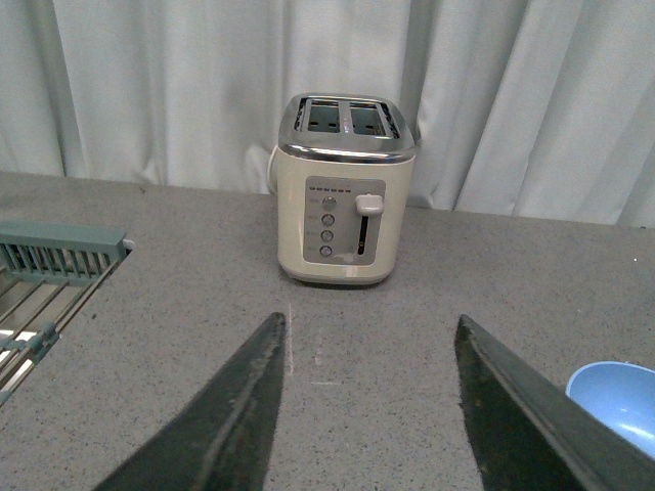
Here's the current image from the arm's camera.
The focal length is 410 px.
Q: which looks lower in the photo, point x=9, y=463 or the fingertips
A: point x=9, y=463
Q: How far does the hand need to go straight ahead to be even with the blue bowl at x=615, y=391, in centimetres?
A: ~17.7 cm
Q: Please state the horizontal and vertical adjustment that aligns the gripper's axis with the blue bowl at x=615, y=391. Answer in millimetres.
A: right by 254 mm / down by 229 mm
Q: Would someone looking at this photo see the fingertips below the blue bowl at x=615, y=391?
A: no
